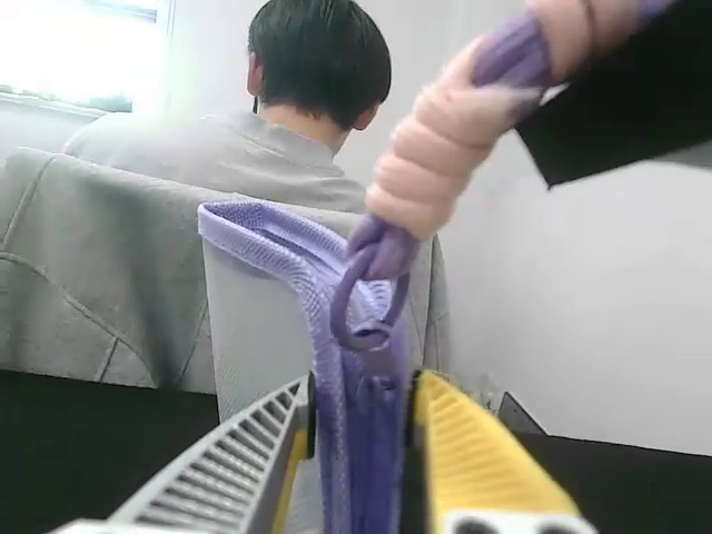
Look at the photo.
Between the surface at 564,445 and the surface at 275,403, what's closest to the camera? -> the surface at 275,403
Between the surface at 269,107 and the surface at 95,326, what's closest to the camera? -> the surface at 95,326
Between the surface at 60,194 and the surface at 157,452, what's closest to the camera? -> the surface at 157,452
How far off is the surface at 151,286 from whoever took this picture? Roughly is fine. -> 21 in
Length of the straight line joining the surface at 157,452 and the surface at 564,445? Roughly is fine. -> 15 in
